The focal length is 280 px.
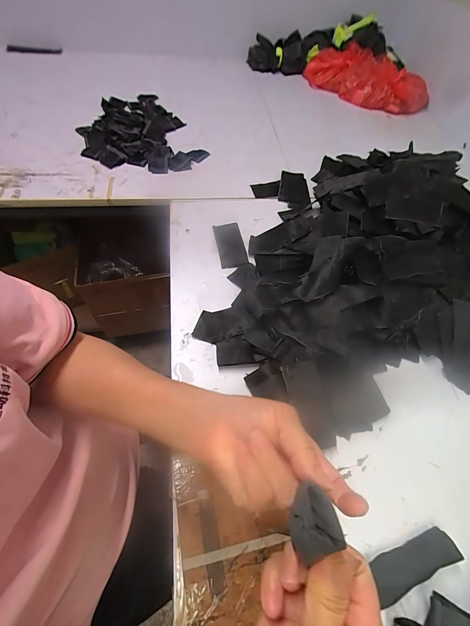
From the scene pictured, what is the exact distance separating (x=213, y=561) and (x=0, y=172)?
0.867 metres

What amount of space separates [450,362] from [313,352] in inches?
8.90

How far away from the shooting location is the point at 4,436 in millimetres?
186

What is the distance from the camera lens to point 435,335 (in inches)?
18.06

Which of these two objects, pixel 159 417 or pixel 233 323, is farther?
pixel 233 323

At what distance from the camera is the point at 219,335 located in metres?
0.458

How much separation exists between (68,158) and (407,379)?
901 mm

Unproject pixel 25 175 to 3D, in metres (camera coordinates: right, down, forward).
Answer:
(-0.487, -0.320, 0.662)

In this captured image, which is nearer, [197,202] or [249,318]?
[249,318]

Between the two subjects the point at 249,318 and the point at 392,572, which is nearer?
the point at 392,572

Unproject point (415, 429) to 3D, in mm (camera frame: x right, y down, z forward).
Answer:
(260, 167, 409)

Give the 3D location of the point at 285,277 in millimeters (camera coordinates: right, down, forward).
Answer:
(86, -60, 486)

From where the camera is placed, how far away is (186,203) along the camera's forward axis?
64.3 centimetres

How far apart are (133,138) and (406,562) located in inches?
38.16

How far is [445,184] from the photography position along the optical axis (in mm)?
596

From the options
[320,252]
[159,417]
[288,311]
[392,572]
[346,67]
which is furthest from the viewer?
[346,67]

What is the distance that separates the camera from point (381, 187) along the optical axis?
0.595 m

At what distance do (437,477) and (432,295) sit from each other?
27.3 cm

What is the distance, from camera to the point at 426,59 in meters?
0.943

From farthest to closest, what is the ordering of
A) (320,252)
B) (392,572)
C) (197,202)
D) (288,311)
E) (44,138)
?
(44,138) → (197,202) → (320,252) → (288,311) → (392,572)

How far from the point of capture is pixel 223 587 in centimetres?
29.5

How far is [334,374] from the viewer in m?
0.412

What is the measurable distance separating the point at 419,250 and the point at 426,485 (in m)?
0.373
